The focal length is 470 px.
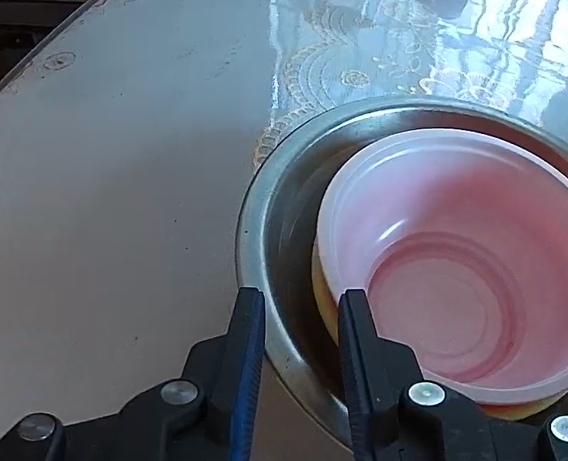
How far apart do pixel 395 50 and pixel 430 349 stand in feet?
0.804

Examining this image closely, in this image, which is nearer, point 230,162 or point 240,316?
point 240,316

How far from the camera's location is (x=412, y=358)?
0.308 feet

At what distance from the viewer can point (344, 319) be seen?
0.108 metres

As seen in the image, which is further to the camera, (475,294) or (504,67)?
(504,67)

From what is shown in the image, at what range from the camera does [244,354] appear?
3.76 inches

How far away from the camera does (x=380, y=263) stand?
0.194m

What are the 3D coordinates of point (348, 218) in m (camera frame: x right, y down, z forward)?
(0.023, -0.004, 0.164)

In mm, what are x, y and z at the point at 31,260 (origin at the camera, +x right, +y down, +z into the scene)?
(-119, 17, 200)

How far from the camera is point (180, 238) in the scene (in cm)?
21.5

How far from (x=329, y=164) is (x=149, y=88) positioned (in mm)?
164

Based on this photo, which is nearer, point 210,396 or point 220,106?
point 210,396

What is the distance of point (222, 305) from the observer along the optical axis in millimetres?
195

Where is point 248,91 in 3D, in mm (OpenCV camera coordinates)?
(-23, -87, 288)

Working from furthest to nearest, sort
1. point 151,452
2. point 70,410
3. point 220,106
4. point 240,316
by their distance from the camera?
point 220,106 > point 70,410 > point 240,316 > point 151,452

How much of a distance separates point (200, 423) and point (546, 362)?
0.125 metres

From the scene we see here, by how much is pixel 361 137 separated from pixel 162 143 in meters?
0.121

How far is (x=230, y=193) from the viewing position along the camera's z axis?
234 mm

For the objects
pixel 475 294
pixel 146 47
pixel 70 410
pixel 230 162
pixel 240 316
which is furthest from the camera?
pixel 146 47

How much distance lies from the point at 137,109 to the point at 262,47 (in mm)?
110

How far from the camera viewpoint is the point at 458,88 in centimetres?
31.0

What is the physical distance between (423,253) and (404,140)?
0.176 ft

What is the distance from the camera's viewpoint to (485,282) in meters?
0.192
